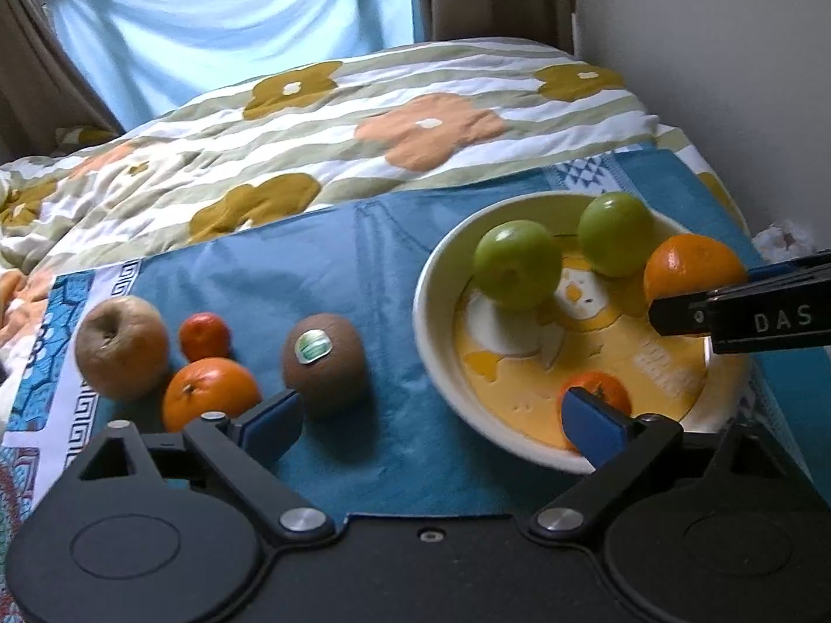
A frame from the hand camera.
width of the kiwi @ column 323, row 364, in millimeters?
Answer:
48 mm
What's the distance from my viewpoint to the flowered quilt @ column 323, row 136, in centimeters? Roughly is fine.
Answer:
83 cm
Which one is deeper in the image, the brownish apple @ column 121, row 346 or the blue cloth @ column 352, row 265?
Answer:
the blue cloth
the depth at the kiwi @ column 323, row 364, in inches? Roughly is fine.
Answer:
9 in
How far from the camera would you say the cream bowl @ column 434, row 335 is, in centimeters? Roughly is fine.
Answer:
24 cm
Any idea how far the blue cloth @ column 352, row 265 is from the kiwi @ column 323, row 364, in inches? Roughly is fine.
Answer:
4 in
